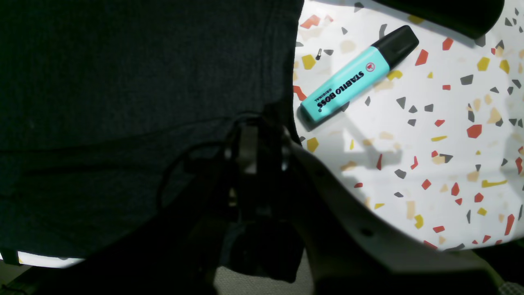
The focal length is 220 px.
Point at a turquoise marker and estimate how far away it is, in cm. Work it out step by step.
Pixel: (368, 68)
Endpoints: (308, 115), (413, 33)
Size in the image = sqrt((413 - 308)^2 + (115 - 33)^2) = 133 px
True size: about 11.0 cm
Distance = focal length * true size / size in the image = 220 * 11.0 / 133 = 18.2 cm
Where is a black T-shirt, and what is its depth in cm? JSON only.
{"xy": [133, 74], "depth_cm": 18.9}
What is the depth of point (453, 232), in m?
0.215
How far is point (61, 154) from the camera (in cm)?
19.0
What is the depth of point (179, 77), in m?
0.191
